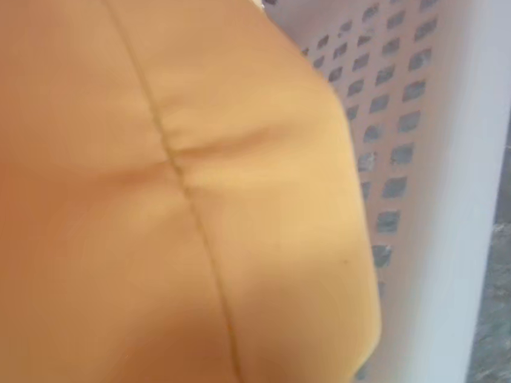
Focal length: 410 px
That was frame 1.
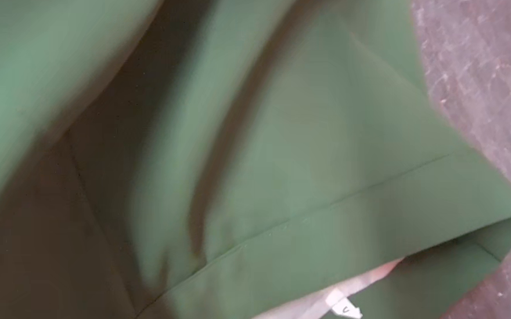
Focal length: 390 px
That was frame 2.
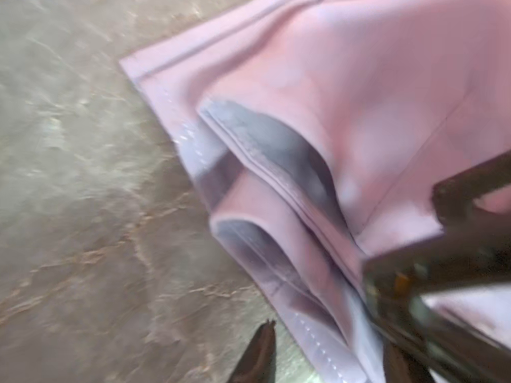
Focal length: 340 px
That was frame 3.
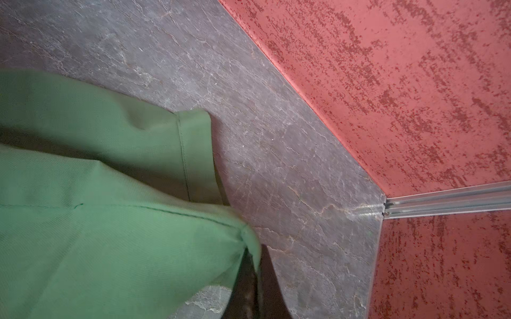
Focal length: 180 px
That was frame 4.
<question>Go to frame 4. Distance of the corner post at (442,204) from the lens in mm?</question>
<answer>378 mm</answer>
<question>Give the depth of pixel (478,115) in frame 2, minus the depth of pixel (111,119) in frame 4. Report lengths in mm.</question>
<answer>90 mm</answer>
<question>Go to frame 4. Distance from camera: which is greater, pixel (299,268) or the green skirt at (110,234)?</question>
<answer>Pixel (299,268)</answer>
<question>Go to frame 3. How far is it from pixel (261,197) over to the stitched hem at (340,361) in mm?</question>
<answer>80 mm</answer>
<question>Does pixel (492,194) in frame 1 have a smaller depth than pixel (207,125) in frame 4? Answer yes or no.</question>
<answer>Yes</answer>
